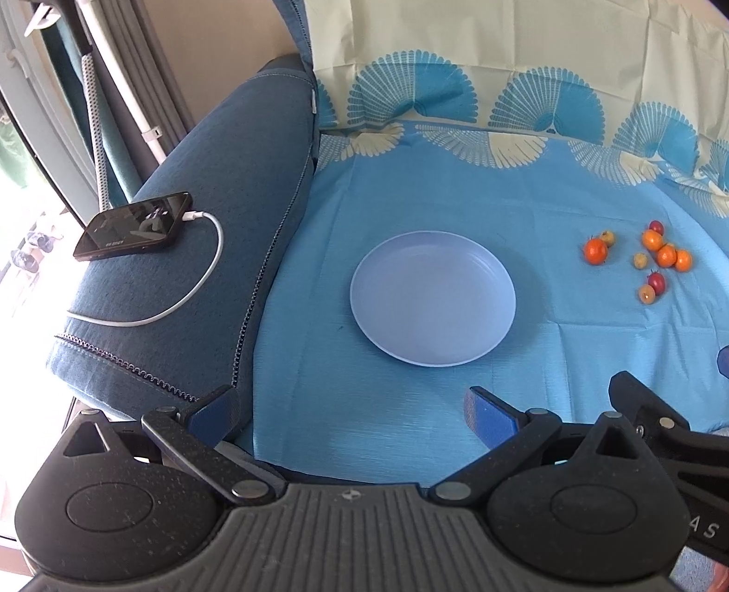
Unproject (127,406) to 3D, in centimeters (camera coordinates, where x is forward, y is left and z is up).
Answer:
(22.8, 19.8, -9.2)

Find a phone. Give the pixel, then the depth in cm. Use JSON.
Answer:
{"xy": [134, 225], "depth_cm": 30.8}

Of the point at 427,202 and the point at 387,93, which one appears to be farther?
the point at 387,93

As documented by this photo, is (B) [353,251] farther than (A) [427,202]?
No

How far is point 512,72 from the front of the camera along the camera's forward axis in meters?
0.522

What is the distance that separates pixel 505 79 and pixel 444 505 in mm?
717

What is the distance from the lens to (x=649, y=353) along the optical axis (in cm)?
33.1

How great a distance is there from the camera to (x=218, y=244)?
33.0 cm

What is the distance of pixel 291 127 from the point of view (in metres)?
0.529

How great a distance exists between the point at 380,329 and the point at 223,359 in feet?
0.581

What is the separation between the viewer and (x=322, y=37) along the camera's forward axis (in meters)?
0.531

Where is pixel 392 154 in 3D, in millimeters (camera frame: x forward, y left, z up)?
(613, -53, 267)

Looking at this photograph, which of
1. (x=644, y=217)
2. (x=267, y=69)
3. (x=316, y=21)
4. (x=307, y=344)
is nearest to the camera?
(x=307, y=344)

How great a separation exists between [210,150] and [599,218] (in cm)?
61.8

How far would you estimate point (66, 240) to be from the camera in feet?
2.714

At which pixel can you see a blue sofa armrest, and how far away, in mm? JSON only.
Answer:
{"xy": [244, 204], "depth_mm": 397}

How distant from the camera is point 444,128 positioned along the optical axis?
0.622 meters

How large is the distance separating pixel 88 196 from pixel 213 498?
1.168 meters

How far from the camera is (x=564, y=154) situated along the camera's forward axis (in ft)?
1.851

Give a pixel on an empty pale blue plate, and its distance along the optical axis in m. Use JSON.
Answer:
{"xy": [432, 297], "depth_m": 0.418}
